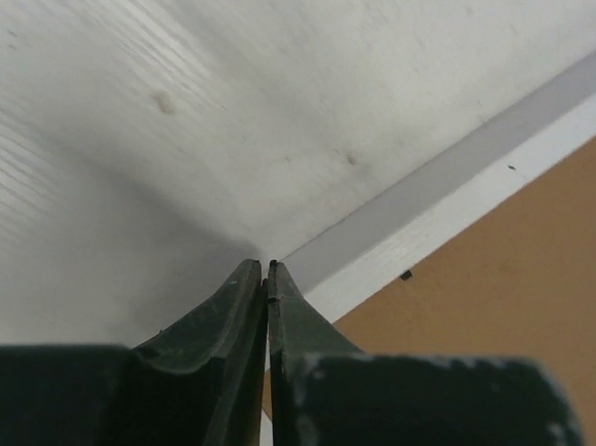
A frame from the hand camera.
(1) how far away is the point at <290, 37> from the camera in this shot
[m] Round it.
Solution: 0.14 metres
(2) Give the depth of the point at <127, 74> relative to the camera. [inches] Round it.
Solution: 5 inches
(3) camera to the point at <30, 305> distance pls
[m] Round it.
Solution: 0.14 metres
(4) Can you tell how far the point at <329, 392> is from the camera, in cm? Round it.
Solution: 3 centimetres
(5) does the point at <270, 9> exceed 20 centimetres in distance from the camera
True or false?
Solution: false
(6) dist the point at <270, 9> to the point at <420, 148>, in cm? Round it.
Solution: 8 centimetres
